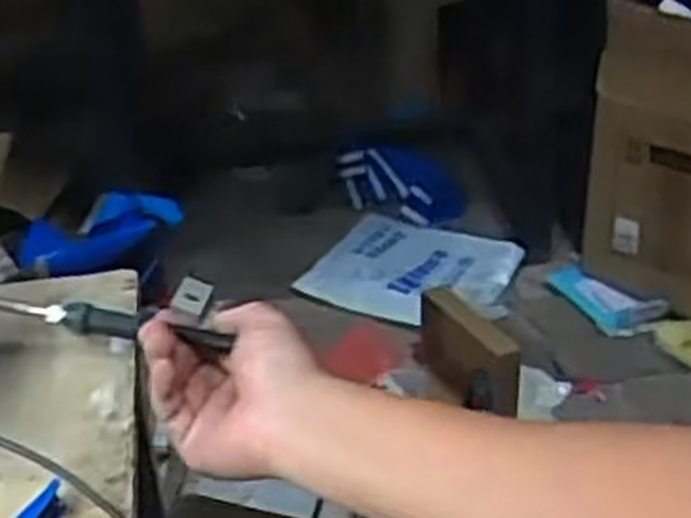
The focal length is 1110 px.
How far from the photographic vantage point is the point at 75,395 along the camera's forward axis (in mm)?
658

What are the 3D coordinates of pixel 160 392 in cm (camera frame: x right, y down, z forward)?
(-11.0, 7.9, 64.5)

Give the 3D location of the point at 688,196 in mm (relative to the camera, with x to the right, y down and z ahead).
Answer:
(502, -94, 1765)

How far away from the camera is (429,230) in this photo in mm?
2078

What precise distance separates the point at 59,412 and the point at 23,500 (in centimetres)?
6.1

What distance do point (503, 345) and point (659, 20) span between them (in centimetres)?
51.7

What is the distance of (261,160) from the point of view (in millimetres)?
2327

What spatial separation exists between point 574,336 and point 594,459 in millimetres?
1345

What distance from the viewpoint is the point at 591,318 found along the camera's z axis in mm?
1898

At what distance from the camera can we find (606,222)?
1.878 meters

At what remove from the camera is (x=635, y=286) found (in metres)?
1.901

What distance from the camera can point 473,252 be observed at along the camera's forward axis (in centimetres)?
199.0

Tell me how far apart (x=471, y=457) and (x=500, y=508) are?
0.095ft

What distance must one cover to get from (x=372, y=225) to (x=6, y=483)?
1561 mm

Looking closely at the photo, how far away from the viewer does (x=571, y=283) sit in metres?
1.940

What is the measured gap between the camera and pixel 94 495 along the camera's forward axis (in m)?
0.578

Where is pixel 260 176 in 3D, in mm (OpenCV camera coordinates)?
(-180, -170, 2293)
